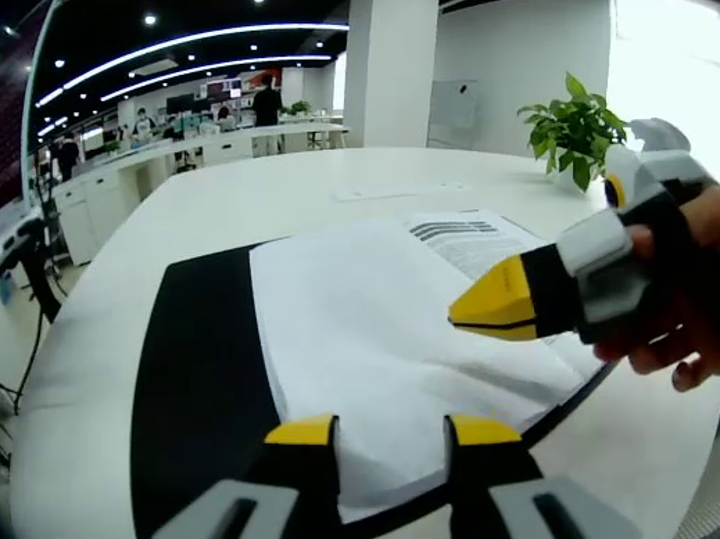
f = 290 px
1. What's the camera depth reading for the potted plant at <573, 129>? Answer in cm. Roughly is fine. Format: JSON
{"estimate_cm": 59}
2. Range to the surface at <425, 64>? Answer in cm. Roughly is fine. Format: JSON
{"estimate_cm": 238}
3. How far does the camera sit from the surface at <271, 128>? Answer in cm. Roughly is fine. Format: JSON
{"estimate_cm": 259}
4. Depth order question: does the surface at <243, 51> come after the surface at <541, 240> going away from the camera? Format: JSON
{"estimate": true}
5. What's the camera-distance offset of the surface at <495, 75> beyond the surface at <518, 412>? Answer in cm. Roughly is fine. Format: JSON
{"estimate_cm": 228}
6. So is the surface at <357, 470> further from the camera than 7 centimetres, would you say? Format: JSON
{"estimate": true}
